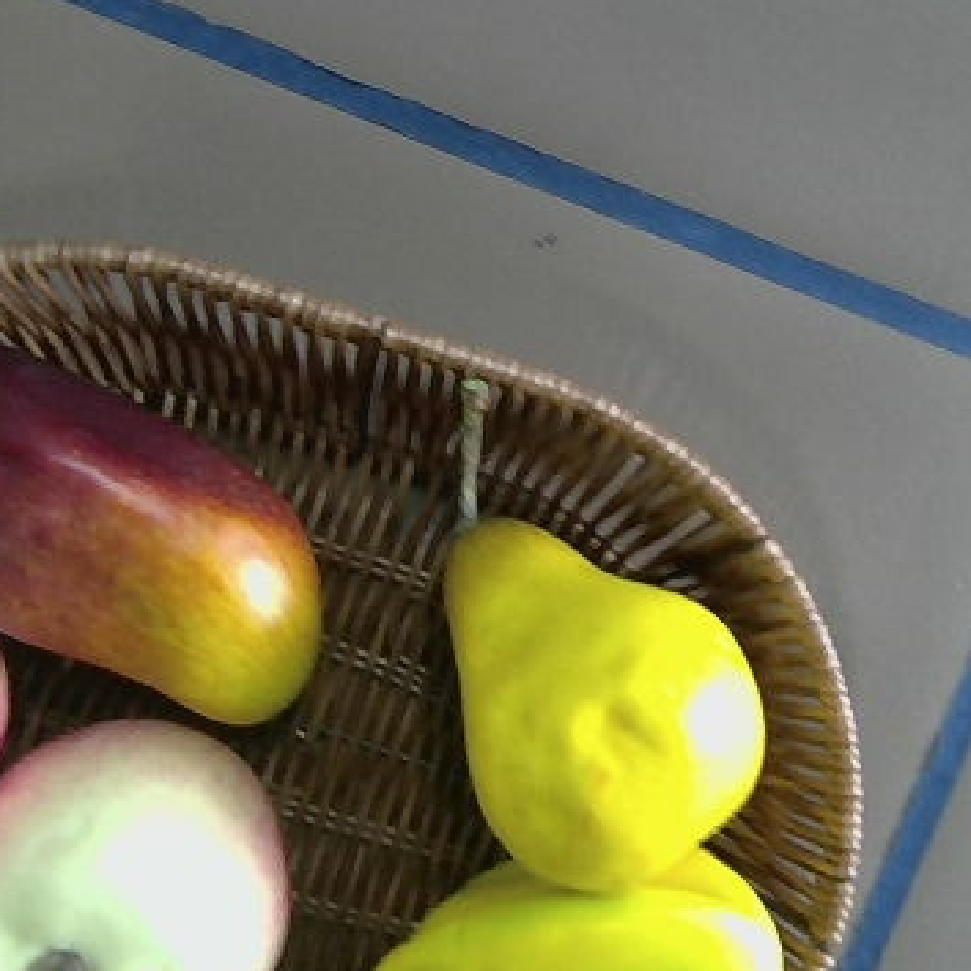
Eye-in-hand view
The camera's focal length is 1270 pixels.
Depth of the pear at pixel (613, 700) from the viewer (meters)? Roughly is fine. 0.27 m.
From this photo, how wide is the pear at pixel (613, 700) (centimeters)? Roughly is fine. 7 cm
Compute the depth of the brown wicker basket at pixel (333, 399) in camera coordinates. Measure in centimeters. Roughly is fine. 33 cm or so.
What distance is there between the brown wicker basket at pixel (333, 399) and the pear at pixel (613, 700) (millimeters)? Best guess: 110 mm.
